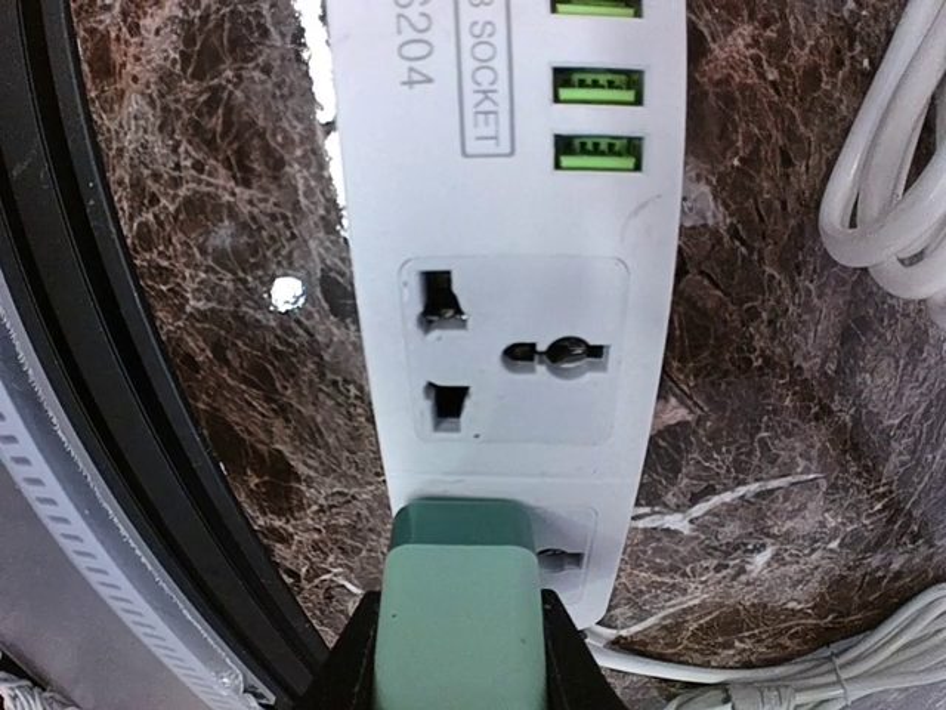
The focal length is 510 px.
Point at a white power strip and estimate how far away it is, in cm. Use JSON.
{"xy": [510, 129], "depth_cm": 6.3}
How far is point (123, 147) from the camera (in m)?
0.095
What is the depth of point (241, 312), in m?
0.114
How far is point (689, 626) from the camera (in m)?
0.162
